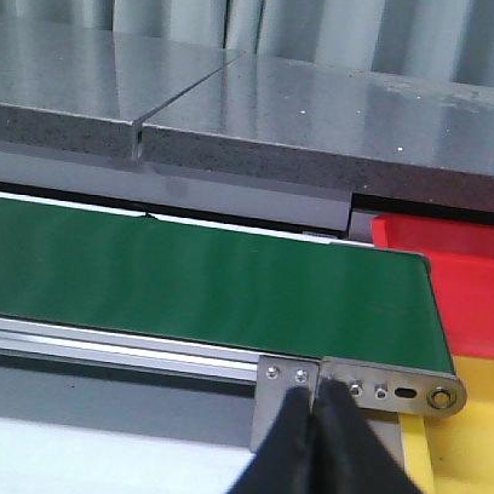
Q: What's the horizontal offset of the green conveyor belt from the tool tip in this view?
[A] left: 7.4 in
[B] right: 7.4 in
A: A
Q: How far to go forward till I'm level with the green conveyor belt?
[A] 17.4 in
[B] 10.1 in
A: B
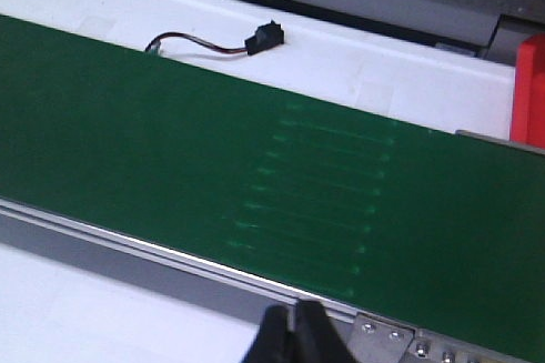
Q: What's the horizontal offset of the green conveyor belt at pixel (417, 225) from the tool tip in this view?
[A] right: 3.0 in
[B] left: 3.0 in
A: A
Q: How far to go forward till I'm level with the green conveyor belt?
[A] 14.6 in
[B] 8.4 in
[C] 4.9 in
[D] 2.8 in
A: B
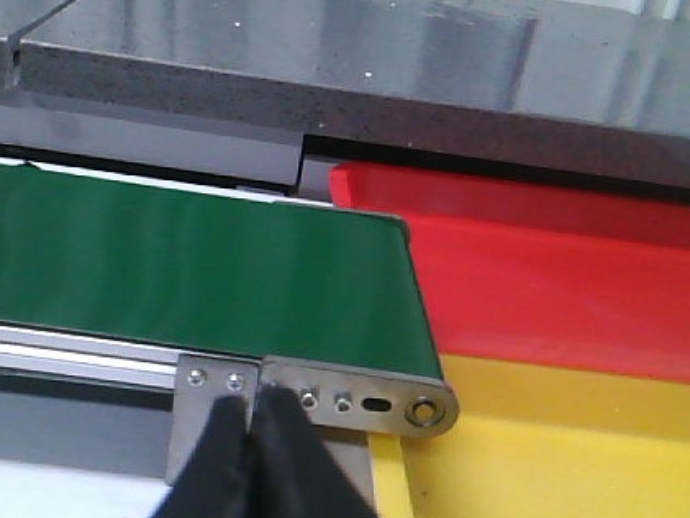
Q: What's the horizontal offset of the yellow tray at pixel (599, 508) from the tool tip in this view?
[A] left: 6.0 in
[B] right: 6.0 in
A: B
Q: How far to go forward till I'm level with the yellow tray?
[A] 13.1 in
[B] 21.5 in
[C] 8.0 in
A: C
